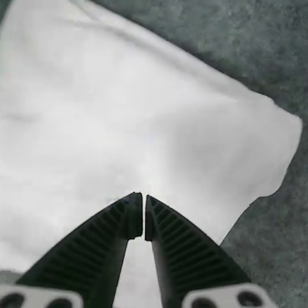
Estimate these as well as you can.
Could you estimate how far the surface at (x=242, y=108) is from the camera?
7 inches

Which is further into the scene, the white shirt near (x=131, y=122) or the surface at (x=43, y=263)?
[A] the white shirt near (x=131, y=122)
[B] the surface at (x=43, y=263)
A

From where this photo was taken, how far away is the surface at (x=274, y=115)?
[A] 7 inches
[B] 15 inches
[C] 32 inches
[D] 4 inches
A

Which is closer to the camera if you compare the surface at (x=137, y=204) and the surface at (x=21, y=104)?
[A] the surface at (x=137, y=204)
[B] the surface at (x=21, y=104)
A

